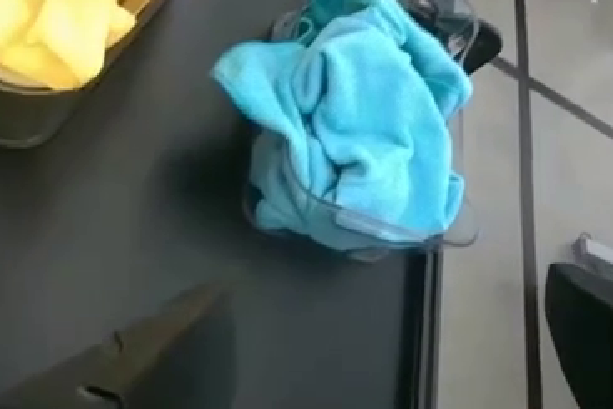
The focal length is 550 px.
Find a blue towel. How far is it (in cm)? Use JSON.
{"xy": [351, 90], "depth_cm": 37.0}
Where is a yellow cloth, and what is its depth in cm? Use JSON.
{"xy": [39, 24], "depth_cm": 27.2}
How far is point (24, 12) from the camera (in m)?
0.271
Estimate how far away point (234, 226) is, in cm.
42.4
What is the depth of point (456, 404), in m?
1.493
